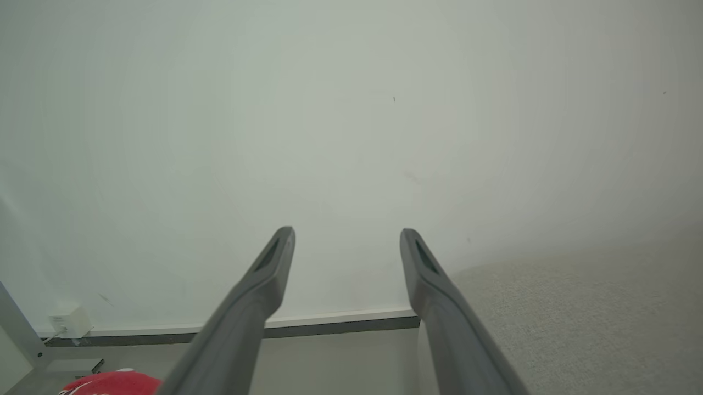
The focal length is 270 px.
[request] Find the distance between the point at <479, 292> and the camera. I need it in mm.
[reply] 350 mm
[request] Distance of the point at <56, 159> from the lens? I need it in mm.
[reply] 603 mm
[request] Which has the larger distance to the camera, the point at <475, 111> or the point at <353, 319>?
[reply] The point at <353, 319>
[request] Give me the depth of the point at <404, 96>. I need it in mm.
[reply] 522 mm
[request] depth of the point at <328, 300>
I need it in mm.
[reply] 723 mm
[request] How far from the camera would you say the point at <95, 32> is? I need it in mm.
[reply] 496 mm
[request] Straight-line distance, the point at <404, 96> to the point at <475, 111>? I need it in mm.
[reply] 145 mm
